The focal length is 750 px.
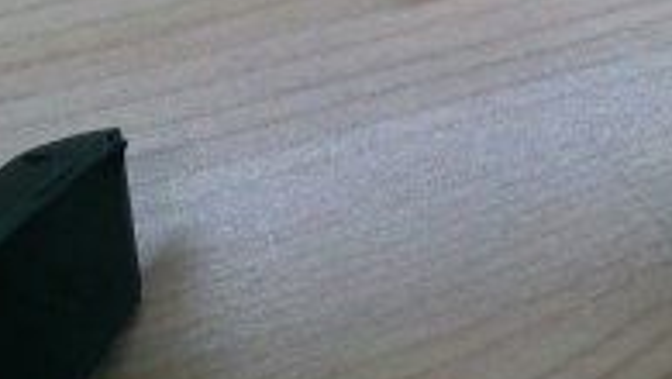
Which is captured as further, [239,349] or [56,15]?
[56,15]

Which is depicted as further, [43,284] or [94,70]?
[94,70]

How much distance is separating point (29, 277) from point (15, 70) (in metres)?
0.056

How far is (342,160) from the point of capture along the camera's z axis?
107 millimetres

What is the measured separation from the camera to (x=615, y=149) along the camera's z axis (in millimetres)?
106

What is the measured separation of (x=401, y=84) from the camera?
111 mm

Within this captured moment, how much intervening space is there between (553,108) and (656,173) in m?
0.017

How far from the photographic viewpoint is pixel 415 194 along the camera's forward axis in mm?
105

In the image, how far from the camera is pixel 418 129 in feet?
0.356

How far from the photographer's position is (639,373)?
0.094 metres

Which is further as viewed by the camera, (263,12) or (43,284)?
(263,12)

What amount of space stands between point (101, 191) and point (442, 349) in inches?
1.81

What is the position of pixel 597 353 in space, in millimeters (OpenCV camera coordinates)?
(34, 21, 95)

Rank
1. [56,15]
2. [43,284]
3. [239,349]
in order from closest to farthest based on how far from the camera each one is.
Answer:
[43,284], [239,349], [56,15]

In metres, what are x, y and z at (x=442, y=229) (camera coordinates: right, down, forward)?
(0.015, 0.005, 0.102)

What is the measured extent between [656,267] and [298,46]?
0.061 metres

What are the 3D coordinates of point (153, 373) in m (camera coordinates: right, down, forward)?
(-0.023, 0.023, 0.097)

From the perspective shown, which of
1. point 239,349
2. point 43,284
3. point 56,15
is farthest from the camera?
point 56,15

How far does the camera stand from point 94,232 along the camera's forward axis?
8.1cm

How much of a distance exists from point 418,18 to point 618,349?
57 millimetres

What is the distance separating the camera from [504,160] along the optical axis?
0.348ft

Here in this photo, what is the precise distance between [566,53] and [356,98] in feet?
0.110

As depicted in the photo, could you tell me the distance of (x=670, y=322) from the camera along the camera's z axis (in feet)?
0.316
